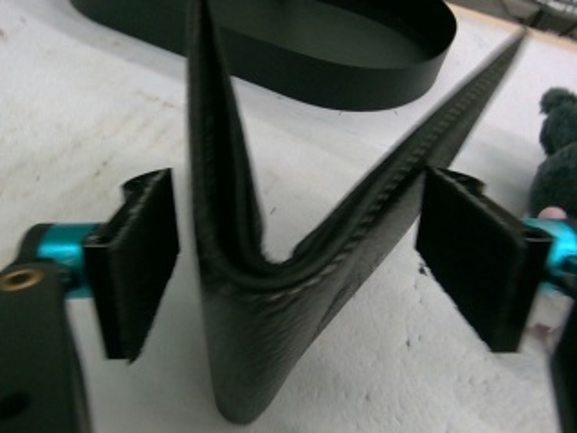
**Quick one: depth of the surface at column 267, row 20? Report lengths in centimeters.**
Its depth is about 29.2 centimeters.

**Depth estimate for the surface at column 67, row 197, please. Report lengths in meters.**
Approximately 0.173 meters.

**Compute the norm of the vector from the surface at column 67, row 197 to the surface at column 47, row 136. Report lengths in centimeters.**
About 4.5 centimeters apart.

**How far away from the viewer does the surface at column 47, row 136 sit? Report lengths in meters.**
Looks like 0.195 meters.

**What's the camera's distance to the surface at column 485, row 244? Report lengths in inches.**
The surface at column 485, row 244 sits about 3.2 inches away.

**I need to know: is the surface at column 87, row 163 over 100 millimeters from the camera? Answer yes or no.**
Yes

